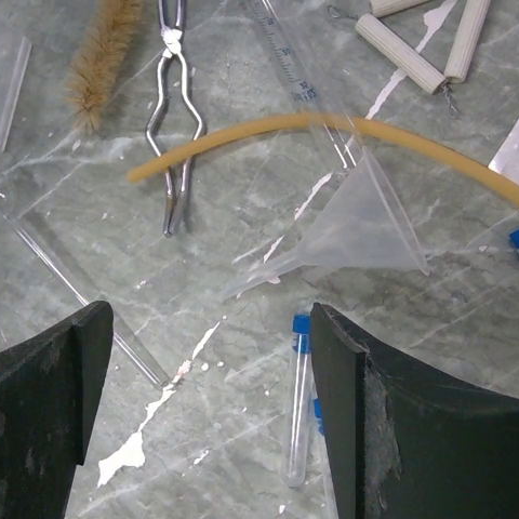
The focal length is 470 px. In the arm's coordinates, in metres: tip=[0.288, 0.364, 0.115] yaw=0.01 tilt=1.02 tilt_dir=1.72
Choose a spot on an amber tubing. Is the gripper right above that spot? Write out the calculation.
Amber tubing: at (291, 121)
Where the gripper would land: (262, 318)
Error right in the picture ~ 0.018 m
Error up in the picture ~ 0.105 m
Picture right, in the arm's axes = (cos(yaw), sin(yaw)) = (cos(0.01), sin(0.01)) = (1.000, 0.010)
Picture up, in the arm's axes = (-sin(yaw), cos(yaw)) = (-0.010, 1.000)
Move = error right * picture right + error up * picture up = 0.018 * (1.000, 0.010) + 0.105 * (-0.010, 1.000) = (0.017, 0.105) m
Target = tip + move = (0.288, 0.364) + (0.017, 0.105) = (0.305, 0.469) m
Length of the move = sqrt(0.017**2 + 0.105**2) = 0.106 m
Lined up (within 0.02 m)? 0.106 >= 0.02, so no
